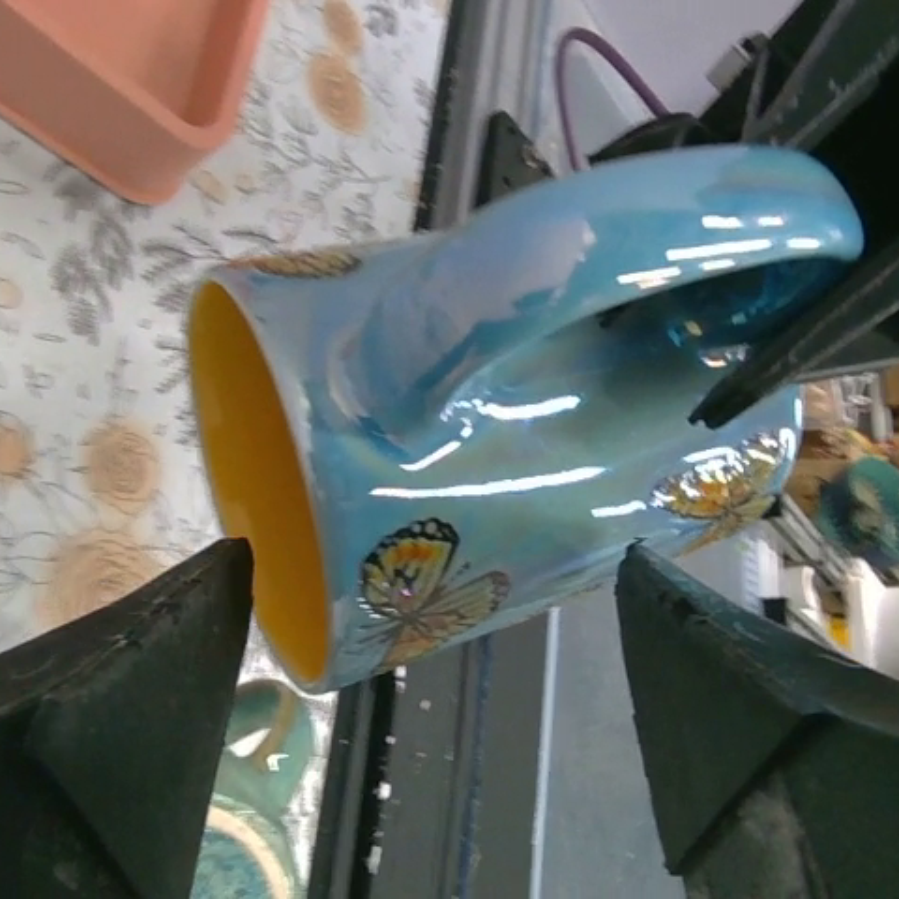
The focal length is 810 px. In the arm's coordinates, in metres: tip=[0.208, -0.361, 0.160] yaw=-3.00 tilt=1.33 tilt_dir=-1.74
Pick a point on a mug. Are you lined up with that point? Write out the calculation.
Mug: pixel (486, 422)
Going straight down, the gripper lands at: (428, 559)
Gap right in the image: about -0.022 m (measured in the arm's xy plane; from this camera angle, the point appears right of the landing spot)
Gap up in the image: about 0.014 m
Image right, in the arm's axes = (cos(yaw), sin(yaw)) = (cos(-3.00), sin(-3.00)) = (-0.990, -0.141)
Image up, in the arm's axes = (-sin(yaw), cos(yaw)) = (0.141, -0.990)
Move = gap right * image right + gap up * image up = -0.022 * (-0.990, -0.141) + 0.014 * (0.141, -0.990) = (0.024, -0.011) m
Goal = tip + move = (0.208, -0.361) + (0.024, -0.011) = (0.232, -0.372) m
Distance to move = sqrt(0.024^2 + (-0.011)^2) = 0.026 m
Lined up (within 0.02 m)? 0.026 >= 0.02, so no
